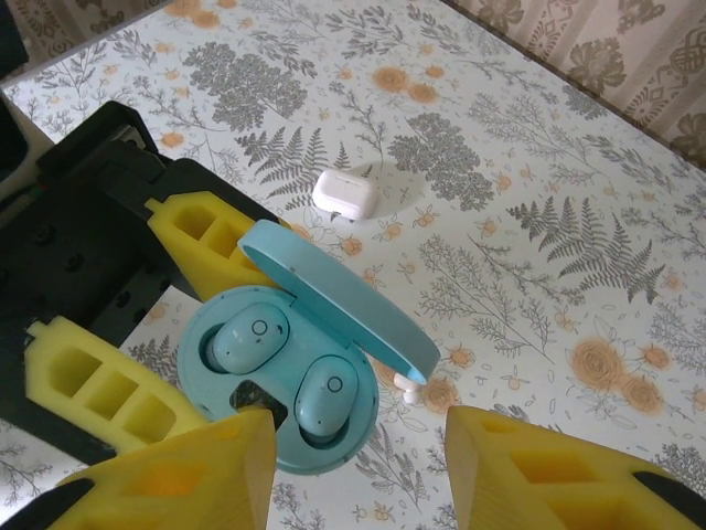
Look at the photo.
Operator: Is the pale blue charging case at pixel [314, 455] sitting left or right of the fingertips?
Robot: Left
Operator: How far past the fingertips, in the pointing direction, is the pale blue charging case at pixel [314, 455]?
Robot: 12 mm
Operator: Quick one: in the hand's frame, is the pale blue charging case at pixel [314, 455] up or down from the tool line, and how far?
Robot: 22 mm down
